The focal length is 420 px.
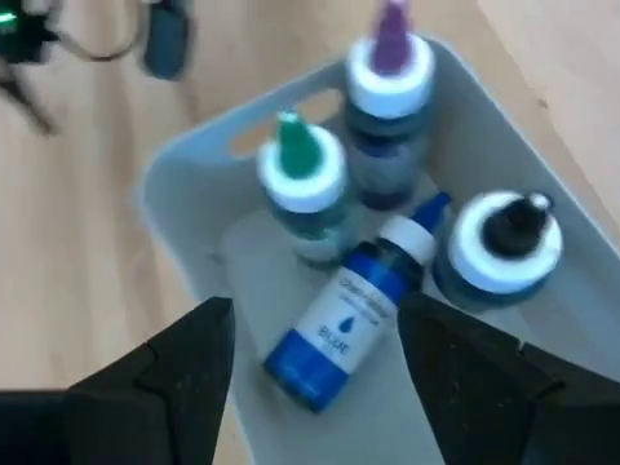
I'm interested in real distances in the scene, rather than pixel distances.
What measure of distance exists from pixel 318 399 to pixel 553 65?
22.1 centimetres

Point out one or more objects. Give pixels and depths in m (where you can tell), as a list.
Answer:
- gray tray [580, 261]
- blue bottle [351, 320]: 0.176 m

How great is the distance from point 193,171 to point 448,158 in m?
0.12

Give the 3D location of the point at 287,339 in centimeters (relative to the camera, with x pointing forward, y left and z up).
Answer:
(18.1, 1.0, -4.6)

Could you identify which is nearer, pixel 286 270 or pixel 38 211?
pixel 286 270

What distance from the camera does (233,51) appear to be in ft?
0.92

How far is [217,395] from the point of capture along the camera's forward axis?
0.277ft

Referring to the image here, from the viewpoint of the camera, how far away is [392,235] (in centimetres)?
18.3

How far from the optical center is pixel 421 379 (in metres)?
0.10

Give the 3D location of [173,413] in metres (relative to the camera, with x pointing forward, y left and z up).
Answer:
(0.060, 0.020, -0.027)

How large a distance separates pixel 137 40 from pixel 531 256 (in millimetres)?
294

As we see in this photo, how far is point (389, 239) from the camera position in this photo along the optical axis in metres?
0.18

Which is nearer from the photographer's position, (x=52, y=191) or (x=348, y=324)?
(x=348, y=324)

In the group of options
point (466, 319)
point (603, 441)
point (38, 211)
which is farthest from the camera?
point (38, 211)

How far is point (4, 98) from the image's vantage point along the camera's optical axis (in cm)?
29.9

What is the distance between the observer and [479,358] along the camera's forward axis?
7.3 centimetres

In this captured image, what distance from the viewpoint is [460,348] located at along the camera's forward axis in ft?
0.26

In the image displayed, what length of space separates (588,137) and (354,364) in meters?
0.17
